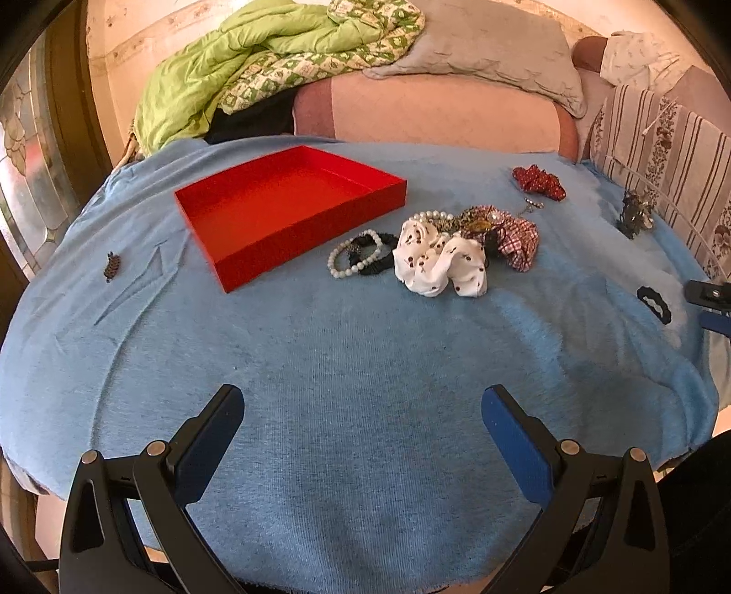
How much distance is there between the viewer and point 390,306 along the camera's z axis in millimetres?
218

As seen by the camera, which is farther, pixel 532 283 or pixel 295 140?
pixel 295 140

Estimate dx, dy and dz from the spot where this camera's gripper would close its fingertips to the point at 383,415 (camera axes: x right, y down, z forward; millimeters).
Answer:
(12, 30, 27)

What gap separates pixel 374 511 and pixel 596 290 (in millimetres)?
296

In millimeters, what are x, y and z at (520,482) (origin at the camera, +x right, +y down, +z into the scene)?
(50, 56, 65)

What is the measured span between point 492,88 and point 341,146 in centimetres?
44.1

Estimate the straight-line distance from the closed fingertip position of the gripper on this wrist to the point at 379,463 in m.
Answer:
0.053

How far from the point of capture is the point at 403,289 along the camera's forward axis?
0.231 metres

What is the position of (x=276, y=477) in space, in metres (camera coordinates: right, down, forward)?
(-0.048, 0.095, 0.130)

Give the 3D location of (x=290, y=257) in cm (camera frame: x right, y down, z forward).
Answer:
(-6.9, -4.7, 26.1)

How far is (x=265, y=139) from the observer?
52.3 cm

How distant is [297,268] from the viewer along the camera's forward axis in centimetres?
25.3

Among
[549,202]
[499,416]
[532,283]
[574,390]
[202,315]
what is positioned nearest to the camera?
[499,416]

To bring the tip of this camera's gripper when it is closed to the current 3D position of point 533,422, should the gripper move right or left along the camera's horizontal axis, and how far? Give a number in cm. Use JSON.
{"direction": "right", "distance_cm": 5.6}

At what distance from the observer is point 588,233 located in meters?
0.308

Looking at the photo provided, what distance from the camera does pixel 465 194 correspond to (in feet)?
1.195

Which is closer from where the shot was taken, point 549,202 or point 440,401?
point 440,401

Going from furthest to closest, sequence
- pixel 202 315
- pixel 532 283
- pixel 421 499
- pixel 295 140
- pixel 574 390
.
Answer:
1. pixel 295 140
2. pixel 532 283
3. pixel 202 315
4. pixel 574 390
5. pixel 421 499

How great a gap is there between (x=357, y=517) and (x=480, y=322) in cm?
16.1

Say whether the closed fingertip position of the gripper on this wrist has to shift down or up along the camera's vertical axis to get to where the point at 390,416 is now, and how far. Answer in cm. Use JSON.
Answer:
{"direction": "down", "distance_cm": 3.1}

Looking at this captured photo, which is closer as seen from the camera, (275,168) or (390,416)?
(390,416)

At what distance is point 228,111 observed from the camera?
1.747 ft

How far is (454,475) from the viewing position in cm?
13.0

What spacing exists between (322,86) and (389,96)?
0.163 m

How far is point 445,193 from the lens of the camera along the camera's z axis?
36.4 cm

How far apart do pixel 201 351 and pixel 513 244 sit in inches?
11.26

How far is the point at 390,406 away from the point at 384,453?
0.030 metres
